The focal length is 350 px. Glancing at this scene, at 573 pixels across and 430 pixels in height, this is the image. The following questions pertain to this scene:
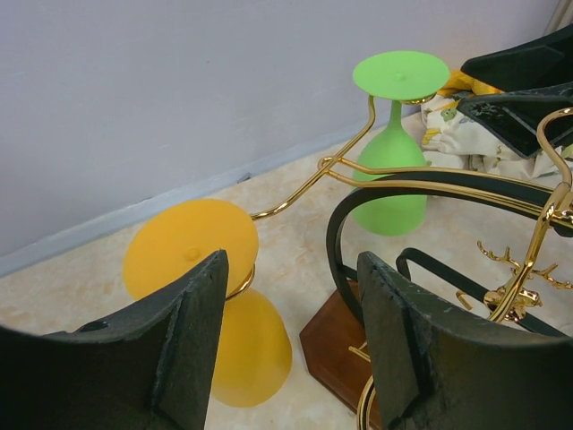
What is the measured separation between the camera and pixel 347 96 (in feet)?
1.905

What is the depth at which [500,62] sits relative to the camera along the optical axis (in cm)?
32.8

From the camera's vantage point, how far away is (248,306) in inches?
9.28

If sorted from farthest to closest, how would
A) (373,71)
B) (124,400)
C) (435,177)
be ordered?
(373,71) > (435,177) > (124,400)

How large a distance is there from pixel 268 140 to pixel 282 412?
1.291 feet

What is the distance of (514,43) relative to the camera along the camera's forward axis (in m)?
0.662

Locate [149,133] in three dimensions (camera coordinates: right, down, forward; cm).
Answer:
(-19.4, -11.4, 48.0)

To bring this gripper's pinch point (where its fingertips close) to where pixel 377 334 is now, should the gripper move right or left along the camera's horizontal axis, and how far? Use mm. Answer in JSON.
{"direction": "right", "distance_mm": 27}

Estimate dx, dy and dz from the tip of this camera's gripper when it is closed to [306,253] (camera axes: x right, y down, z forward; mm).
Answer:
(20, 33, 327)

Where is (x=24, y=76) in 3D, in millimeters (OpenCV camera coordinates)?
(-285, -149, 370)

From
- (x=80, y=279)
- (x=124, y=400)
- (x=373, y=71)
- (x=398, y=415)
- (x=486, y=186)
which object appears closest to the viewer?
(x=124, y=400)

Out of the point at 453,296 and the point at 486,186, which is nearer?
the point at 486,186

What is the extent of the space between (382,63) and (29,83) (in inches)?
14.63

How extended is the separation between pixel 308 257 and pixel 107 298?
0.891ft

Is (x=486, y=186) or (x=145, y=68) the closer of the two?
(x=486, y=186)

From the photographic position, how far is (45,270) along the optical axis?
494 millimetres

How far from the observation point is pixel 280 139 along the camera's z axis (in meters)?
0.586

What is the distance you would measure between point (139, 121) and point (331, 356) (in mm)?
379

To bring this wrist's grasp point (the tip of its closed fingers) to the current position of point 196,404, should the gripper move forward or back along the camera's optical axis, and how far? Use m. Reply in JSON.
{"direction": "back", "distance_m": 0.046}

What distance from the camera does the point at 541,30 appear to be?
2.193 feet

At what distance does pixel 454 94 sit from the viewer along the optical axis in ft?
1.981

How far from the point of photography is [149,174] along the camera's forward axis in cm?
52.6

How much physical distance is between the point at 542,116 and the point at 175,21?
1.254 ft

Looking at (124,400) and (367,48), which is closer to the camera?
(124,400)

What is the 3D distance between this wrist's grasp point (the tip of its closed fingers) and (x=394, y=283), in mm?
53

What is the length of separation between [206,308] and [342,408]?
1.016ft

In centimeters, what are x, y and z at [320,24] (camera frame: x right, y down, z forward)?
(4.1, -25.9, 47.2)
